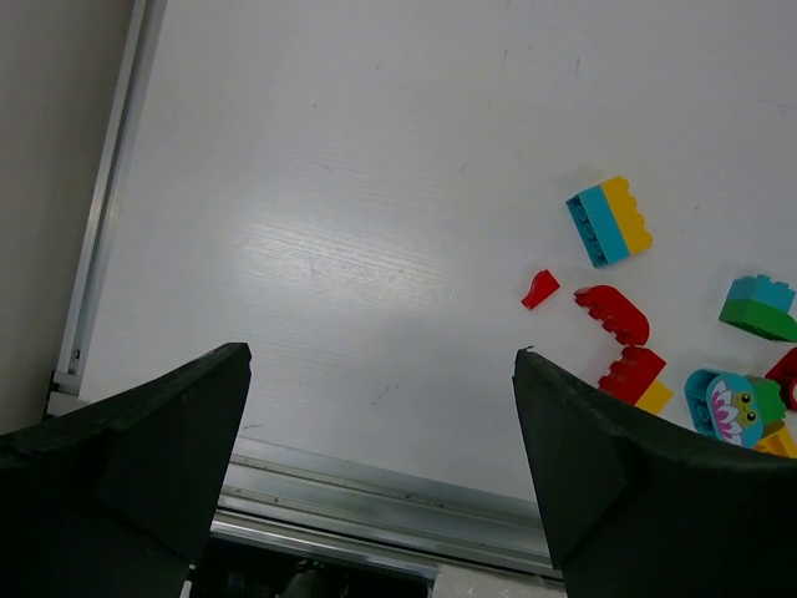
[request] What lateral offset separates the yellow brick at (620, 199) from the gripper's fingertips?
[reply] Right by 18.3 cm.
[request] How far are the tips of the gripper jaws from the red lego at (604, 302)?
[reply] 30.0 cm.
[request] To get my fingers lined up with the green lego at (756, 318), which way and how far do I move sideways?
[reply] Right by 29.3 cm.
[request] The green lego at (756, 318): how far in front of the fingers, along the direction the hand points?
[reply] 15.9 cm.
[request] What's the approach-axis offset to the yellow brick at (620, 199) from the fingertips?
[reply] 23.3 cm.
